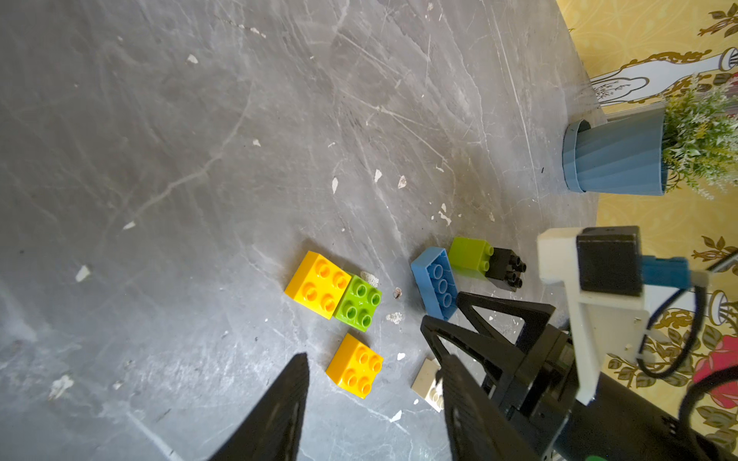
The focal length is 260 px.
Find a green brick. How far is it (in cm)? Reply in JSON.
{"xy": [359, 301], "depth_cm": 19.4}
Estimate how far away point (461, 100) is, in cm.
29.2
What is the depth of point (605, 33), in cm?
52.5
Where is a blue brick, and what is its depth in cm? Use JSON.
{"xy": [431, 267], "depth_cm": 23.8}
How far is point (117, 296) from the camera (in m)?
0.127
